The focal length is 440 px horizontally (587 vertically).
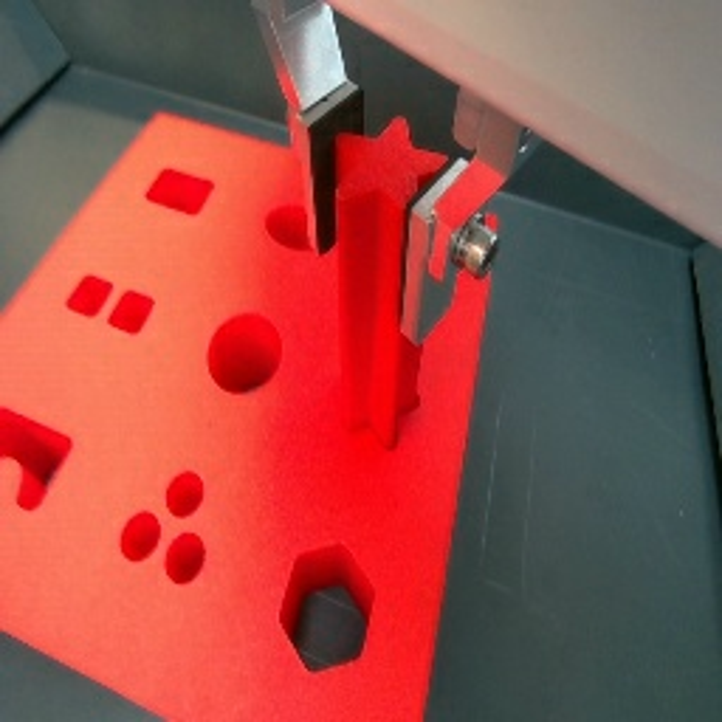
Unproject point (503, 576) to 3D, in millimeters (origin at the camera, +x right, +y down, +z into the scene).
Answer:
(74, 80, 216)

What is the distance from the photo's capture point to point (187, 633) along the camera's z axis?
157 millimetres

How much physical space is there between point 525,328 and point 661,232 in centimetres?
13.4

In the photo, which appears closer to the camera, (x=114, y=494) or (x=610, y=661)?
(x=114, y=494)

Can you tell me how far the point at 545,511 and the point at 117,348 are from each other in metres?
0.225

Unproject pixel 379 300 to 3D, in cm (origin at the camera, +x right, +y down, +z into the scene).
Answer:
(0.8, -1.5, 14.2)

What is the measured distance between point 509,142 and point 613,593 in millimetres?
194

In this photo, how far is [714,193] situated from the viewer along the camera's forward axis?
6.1 centimetres

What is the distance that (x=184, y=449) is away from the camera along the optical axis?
7.37 inches

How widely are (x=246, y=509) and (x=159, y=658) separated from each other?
48mm

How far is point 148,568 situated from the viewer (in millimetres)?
166

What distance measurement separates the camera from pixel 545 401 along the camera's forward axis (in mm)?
260

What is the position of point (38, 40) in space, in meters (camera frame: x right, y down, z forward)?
(-0.276, -0.210, 0.382)

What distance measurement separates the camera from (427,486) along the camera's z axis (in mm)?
183

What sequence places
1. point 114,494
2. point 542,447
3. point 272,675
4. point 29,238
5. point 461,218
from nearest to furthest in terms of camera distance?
point 461,218, point 272,675, point 114,494, point 542,447, point 29,238

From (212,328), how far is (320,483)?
3.19 inches

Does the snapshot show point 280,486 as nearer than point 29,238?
Yes

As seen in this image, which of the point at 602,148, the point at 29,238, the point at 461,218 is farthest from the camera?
the point at 29,238

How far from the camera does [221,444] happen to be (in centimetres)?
18.9

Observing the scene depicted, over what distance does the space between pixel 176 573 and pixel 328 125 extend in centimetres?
13.8

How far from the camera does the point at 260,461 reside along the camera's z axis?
186 millimetres

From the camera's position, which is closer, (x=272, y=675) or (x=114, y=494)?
(x=272, y=675)

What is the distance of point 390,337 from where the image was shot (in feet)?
0.482
